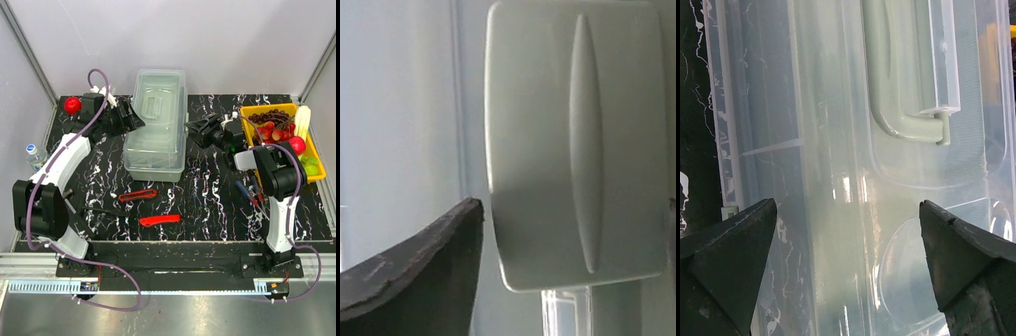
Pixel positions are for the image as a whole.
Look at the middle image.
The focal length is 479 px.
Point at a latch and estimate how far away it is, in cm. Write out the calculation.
Pixel: (574, 158)
Edge pixels: (487, 146), (665, 140)
Apparent size = √((665 - 487)² + (146 - 140)²) = 178 px
Physical size ≈ 5.5 cm
Depth = focal length × physical size / apparent size = 479 × 5.5 / 178 = 14.8 cm
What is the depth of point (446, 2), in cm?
17.3
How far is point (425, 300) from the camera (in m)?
0.095
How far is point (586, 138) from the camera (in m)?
0.143
